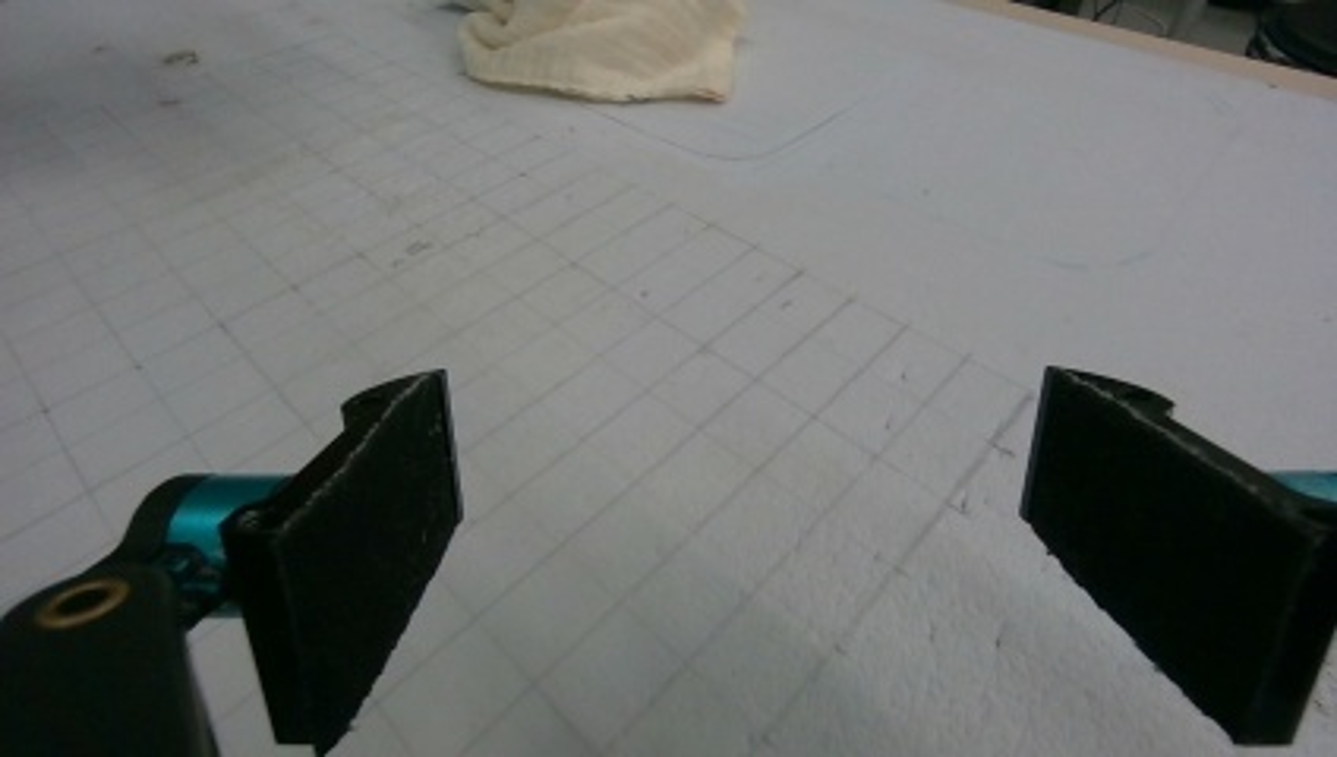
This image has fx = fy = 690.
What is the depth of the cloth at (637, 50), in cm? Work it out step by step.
Real size ≈ 13.2 cm
Opposite edges: (461, 50), (733, 50)
Apparent size = 733 - 461 = 272 px
Depth = focal length × real size / apparent size = 690 × 13.2 / 272 = 33.5 cm
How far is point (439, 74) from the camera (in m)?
0.337
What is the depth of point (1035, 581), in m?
0.148
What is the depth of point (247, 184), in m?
0.268
